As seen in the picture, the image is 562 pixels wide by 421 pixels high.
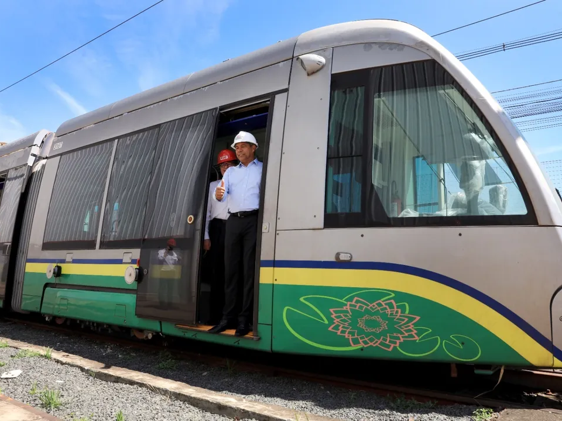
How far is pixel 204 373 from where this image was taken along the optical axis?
172 inches

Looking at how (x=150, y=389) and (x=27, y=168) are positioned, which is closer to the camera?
(x=150, y=389)

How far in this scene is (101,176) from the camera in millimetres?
5989

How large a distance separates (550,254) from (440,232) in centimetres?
73

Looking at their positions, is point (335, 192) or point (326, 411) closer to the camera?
point (326, 411)

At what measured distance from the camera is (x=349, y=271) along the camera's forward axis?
3500mm

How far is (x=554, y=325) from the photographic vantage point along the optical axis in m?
2.89

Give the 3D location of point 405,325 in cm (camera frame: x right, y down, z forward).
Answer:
(93, 86, 326)

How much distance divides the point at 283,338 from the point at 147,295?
1.79 metres

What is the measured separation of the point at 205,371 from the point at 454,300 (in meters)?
2.61

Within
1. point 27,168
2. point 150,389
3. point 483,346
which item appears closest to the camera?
point 483,346

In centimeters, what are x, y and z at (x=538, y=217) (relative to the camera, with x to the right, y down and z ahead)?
(180, 5, 303)

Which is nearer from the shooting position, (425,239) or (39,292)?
(425,239)

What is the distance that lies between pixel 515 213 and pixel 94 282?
4.83m

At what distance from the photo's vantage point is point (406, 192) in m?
3.48

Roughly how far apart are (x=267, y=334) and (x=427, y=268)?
1.49 metres

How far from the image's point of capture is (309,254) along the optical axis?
3.71m

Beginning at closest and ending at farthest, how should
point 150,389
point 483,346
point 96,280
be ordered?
point 483,346 < point 150,389 < point 96,280

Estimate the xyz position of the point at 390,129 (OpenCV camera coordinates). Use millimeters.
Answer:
(916, -680, 3659)

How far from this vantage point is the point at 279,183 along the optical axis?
3.99 meters

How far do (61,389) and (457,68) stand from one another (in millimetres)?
4168

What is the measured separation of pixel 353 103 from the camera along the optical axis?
384cm

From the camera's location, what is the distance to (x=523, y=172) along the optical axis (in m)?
3.15
